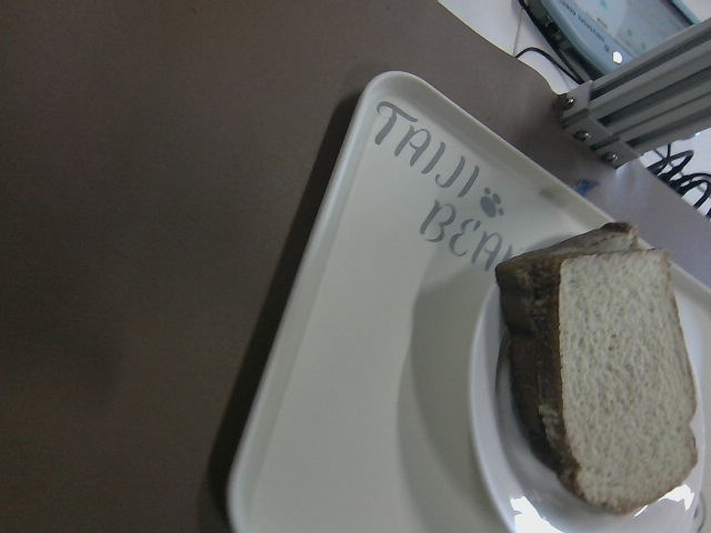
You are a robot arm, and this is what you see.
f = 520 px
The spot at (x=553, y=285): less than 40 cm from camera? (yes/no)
yes
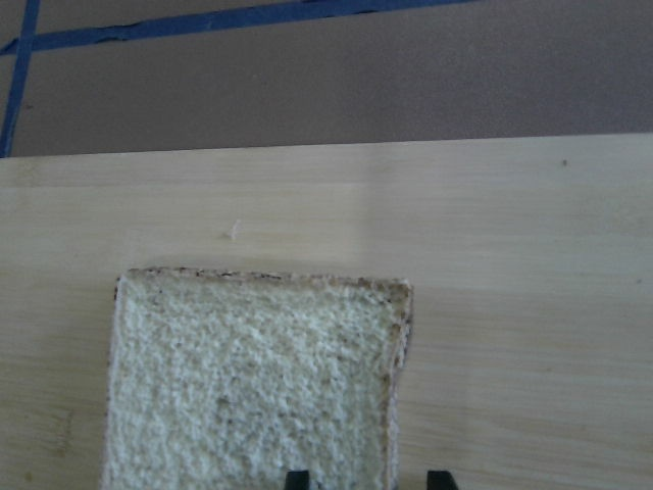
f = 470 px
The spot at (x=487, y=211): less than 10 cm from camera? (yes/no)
no
